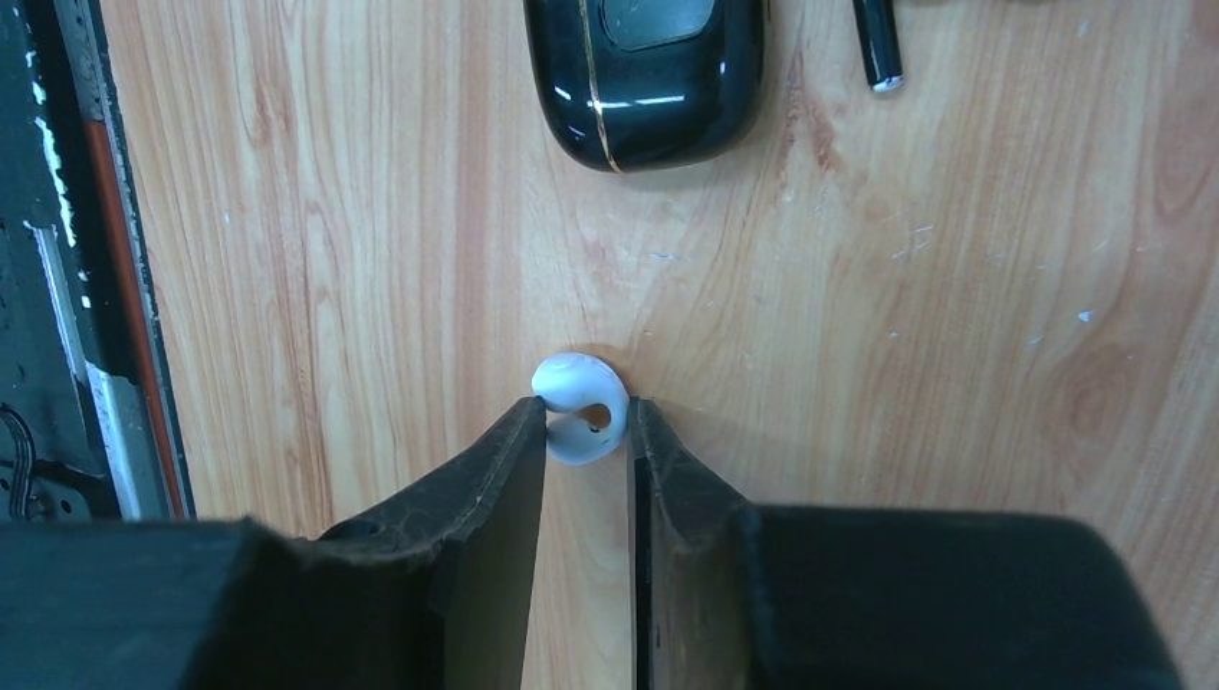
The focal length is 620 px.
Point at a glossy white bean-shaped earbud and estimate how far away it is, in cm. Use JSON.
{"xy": [577, 384], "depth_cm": 15.0}
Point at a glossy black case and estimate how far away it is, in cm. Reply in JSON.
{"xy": [674, 89], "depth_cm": 10.8}
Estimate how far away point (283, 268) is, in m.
0.182
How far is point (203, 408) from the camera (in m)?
0.214
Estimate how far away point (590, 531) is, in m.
0.168
